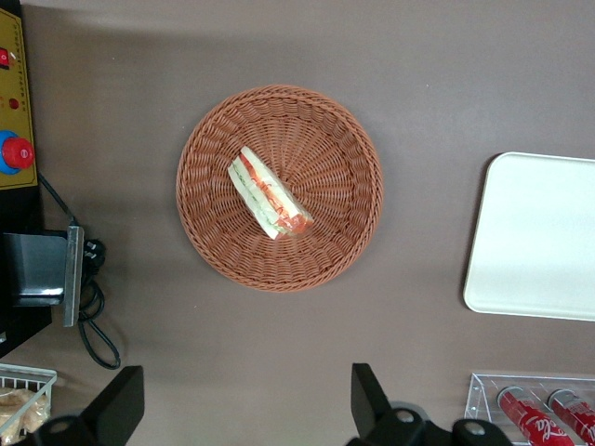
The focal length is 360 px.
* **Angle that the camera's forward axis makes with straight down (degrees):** 11°
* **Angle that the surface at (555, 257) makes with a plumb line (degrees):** 90°
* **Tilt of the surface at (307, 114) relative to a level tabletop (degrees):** 63°
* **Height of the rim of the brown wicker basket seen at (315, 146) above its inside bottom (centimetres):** 4.2 cm
